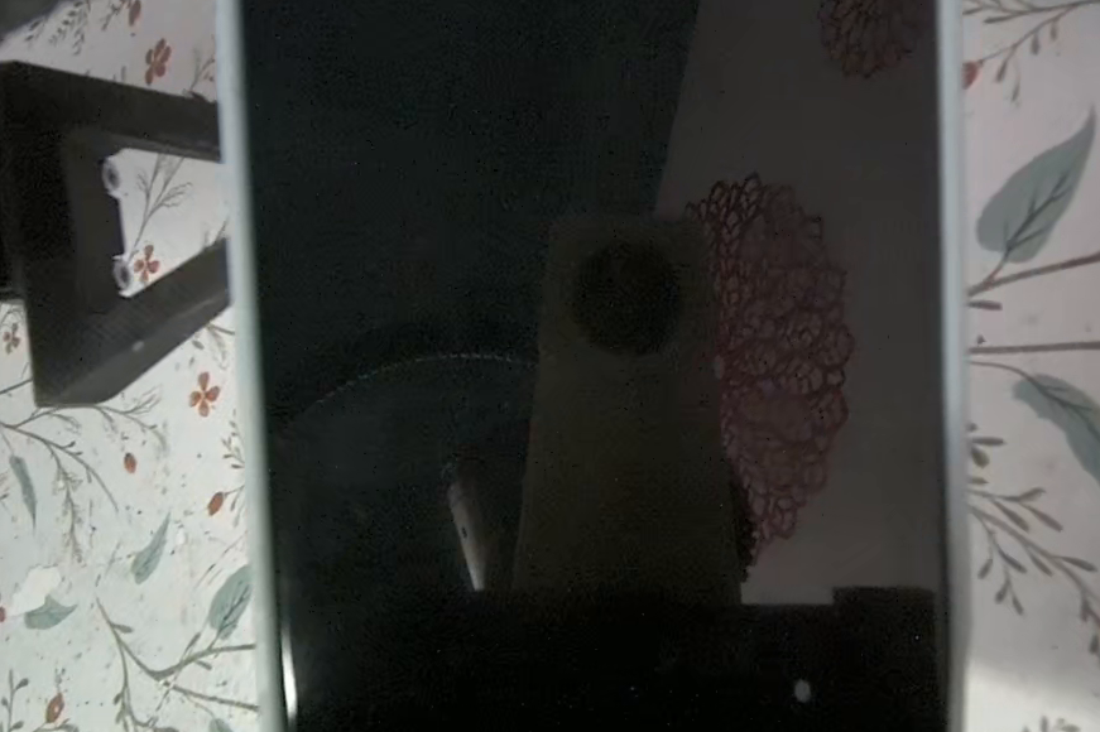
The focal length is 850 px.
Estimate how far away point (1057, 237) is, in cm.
17.5
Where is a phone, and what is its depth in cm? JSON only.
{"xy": [592, 33], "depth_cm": 8.1}
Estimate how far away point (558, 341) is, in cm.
8.2
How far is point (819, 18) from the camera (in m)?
0.08
